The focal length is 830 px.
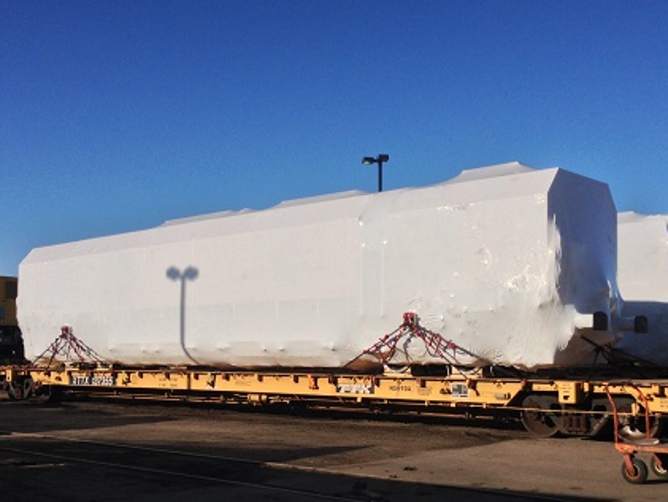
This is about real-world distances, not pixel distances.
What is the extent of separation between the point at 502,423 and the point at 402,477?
6139mm

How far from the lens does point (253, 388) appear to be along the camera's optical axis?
16.7 metres

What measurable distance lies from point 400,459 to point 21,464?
196 inches

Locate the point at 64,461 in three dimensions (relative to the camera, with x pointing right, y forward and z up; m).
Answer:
(-3.62, 11.20, -2.82)

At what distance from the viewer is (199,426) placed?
15.9 m

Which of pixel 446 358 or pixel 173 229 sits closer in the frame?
pixel 446 358

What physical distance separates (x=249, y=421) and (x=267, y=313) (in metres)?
2.33

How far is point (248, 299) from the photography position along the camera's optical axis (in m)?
16.7

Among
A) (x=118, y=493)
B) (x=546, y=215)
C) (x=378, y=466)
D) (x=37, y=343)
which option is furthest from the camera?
(x=37, y=343)

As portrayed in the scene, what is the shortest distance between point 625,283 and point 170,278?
970 cm

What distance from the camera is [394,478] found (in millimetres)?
9741

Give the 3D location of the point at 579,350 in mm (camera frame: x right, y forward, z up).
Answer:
(3894, 13151, -1571)

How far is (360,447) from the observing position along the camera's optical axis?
41.4ft

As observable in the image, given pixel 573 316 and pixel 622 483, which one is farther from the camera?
pixel 573 316

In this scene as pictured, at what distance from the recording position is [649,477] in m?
9.67

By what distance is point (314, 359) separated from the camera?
15.7m

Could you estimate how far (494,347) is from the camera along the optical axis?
525 inches

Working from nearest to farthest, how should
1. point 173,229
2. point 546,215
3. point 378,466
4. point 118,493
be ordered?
point 118,493 < point 378,466 < point 546,215 < point 173,229

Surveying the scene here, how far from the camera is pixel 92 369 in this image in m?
20.7

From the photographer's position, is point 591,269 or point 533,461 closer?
point 533,461

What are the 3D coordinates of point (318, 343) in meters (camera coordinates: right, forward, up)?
(-0.29, 15.40, -1.72)

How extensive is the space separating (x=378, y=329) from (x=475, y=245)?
2.40 m

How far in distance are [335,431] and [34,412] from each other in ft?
27.7
